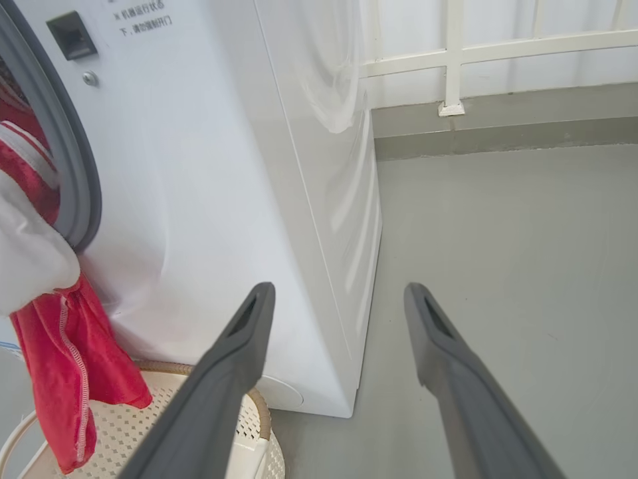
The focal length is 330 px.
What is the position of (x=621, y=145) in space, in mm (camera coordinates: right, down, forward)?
(745, -232, 752)

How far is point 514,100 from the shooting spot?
917mm

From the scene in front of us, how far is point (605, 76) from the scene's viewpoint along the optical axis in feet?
2.89

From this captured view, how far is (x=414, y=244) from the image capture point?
26.13 inches

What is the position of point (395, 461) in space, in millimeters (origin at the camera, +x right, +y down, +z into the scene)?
(92, 270, 386)

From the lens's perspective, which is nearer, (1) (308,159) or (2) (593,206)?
(1) (308,159)

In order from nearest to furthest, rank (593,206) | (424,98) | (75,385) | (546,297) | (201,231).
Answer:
(201,231), (75,385), (546,297), (593,206), (424,98)

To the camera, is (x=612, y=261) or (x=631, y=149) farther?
(x=631, y=149)

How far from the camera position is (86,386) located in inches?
13.52

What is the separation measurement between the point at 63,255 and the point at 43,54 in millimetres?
168

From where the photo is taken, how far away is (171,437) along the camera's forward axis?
0.185 feet

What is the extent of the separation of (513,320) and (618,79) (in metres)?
0.90

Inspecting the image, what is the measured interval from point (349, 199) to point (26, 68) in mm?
302

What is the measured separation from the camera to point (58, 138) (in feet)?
0.75

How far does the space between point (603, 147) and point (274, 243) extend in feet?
3.07

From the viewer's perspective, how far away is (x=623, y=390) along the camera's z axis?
1.252 feet

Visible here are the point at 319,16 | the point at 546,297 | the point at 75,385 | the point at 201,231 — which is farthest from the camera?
the point at 546,297

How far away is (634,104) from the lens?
0.77 m

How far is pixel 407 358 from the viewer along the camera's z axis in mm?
484

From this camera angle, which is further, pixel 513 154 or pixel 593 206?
pixel 513 154

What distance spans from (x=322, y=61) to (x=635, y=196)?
2.377 feet

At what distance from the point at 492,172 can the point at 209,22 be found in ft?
2.64

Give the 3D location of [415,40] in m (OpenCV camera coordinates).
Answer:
(0.267, -0.554, 0.885)
